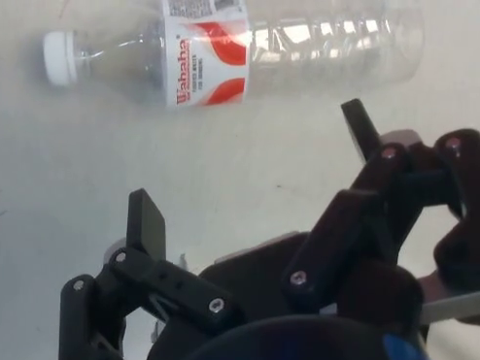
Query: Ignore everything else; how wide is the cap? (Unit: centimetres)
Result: ~2 centimetres
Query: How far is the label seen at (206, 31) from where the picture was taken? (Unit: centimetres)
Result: ~34 centimetres
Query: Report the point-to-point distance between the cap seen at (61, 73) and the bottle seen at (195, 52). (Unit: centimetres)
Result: ~8 centimetres
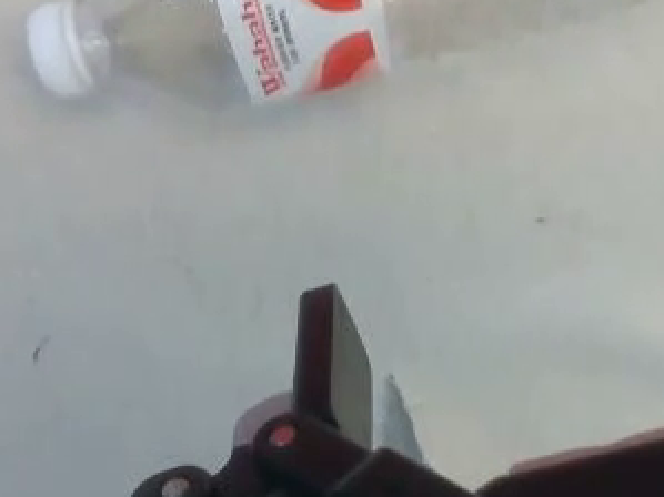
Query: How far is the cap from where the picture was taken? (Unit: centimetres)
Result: ~47 centimetres
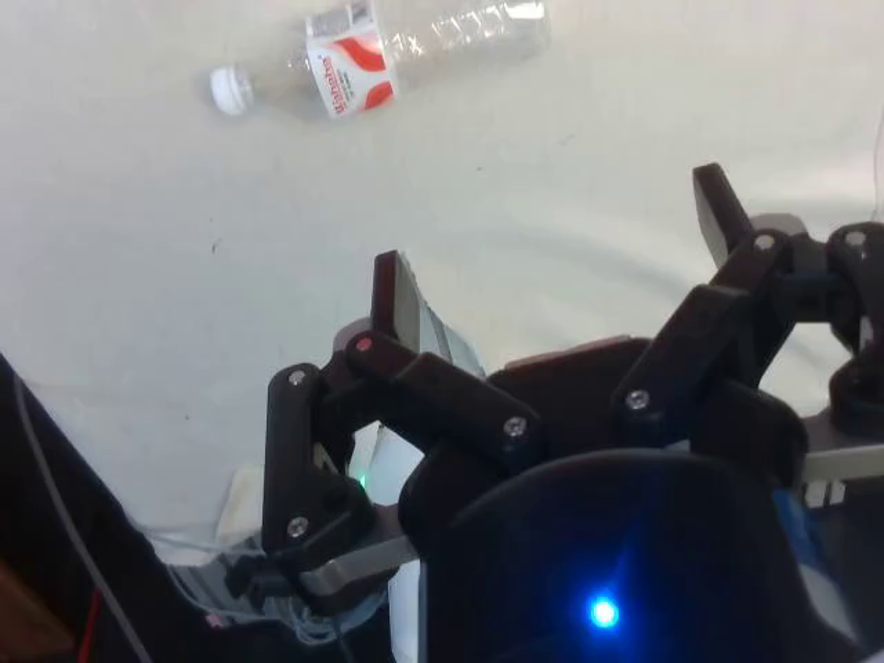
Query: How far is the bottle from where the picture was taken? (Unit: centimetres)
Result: ~54 centimetres
